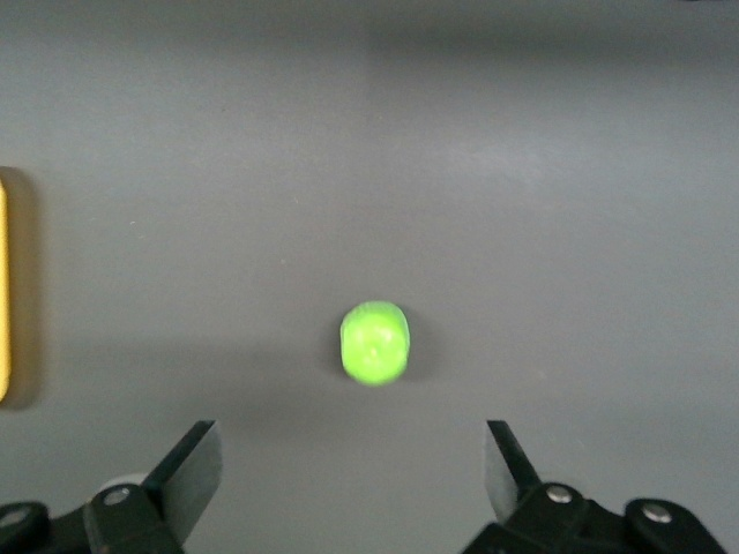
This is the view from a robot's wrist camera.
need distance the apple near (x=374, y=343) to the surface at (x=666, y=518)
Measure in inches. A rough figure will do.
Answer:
12 inches
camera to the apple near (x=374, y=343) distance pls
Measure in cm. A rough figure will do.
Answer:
39 centimetres
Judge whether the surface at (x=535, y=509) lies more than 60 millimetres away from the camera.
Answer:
yes
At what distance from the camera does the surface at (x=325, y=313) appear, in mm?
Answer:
470 millimetres
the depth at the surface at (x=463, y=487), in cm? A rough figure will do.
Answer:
48 centimetres
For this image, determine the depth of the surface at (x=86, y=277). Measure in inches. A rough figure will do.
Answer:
19 inches
